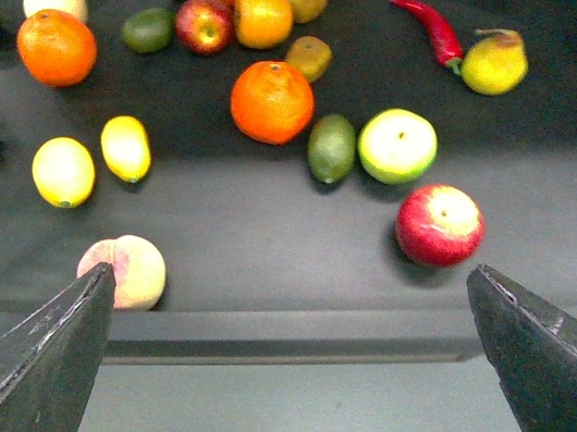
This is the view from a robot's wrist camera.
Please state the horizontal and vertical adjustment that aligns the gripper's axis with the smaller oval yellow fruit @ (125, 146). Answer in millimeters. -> You'd move 155 millimeters to the left and 145 millimeters down.
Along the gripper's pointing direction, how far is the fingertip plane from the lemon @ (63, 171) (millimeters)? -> 343 millimeters forward.
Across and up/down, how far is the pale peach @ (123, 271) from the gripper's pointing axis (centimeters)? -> Aligning the claw with the pale peach @ (123, 271) in the end effector's frame takes 13.1 centimeters to the left and 20.9 centimeters down.
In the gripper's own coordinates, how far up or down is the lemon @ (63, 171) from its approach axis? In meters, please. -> In the gripper's own frame, the vertical correction needed to align with the lemon @ (63, 171) is 0.159 meters down.
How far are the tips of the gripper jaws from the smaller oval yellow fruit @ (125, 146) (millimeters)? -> 434 millimeters.
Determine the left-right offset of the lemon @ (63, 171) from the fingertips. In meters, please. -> I'd say 0.217 meters to the left.
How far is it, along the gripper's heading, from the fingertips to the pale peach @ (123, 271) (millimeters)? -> The pale peach @ (123, 271) is 238 millimeters ahead.
